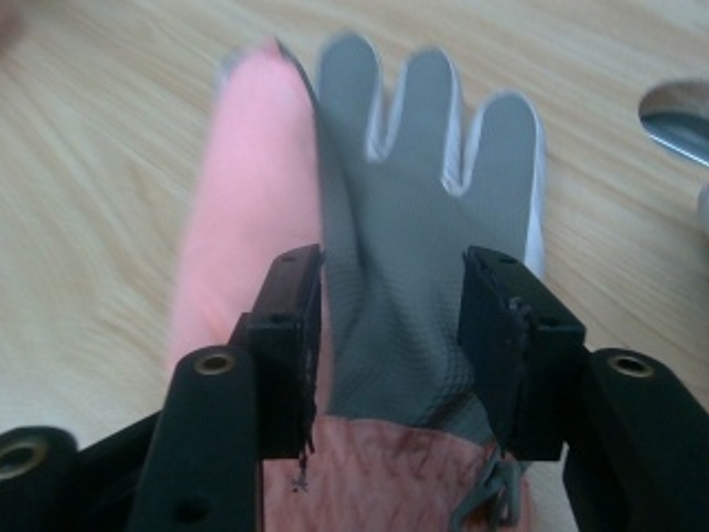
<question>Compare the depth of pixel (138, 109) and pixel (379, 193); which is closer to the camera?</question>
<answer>Pixel (379, 193).</answer>
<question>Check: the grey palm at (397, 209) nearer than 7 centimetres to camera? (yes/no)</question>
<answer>No.</answer>
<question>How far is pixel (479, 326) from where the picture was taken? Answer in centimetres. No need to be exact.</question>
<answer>9 centimetres.</answer>
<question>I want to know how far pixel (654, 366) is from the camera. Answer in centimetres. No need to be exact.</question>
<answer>7 centimetres.</answer>
